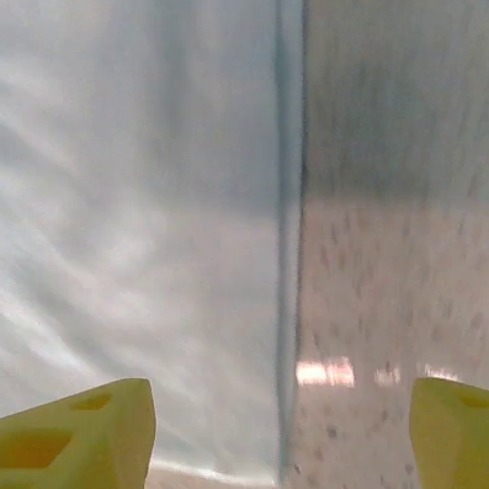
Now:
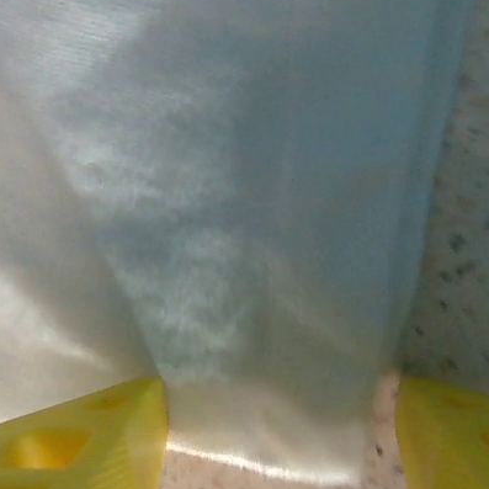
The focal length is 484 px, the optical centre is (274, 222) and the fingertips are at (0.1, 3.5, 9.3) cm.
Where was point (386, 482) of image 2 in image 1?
out of view
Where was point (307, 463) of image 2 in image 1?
[252, 476]
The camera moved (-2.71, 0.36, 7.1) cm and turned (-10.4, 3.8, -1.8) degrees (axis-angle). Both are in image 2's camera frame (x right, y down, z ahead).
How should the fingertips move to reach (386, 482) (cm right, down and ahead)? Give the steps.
Match in image 1: out of view, so can't triangulate
Depth by eye ≈ 10.1 cm
Right of the camera = (x - centre x) × depth / focal length = (386 - 274) × 10.1 / 484 = 2.3 cm
Down from the camera = (y - centre y) × depth / focal length = (482 - 222) × 10.1 / 484 = 5.4 cm
Offset = (right, down, depth) - fingertips = (2.3, 5.4, 10.1) - (0.1, 3.5, 9.3) = (2.2, 1.9, 0.8) cm
If I closed now, would that point be between the fingertips? no
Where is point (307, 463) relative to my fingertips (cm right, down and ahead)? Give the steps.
Match in image 1: (252, 476)
Lens distortion: small
Without the rotation = (252, 476) rotated by (10.4, -3.8, 1.8) degrees = (216, 372)
Parallax in x = 216 - 307 = -91 px
Pixels from centre = 216 - 274 = -58 px
Depth = (focal length × move right - pixels from centre × move ahead) / parallax = (484 × (-2.71) - (-58) × 7.1) / (-91) = (-1311.64 - (-411.8)) / (-91) = -899.84 / (-91) = 9.9 cm
Right of the camera = (x - centre x) × depth / focal length = (307 - 274) × 9.9 / 484 = 0.7 cm
Down from the camera = (y - centre y) × depth / focal length = (463 - 222) × 9.9 / 484 = 4.9 cm
Offset = (right, down, depth) - fingertips = (0.7, 4.9, 9.9) - (0.1, 3.5, 9.3) = (0.6, 1.4, 0.6) cm
If I closed now, would that point be between the fingertips? maybe
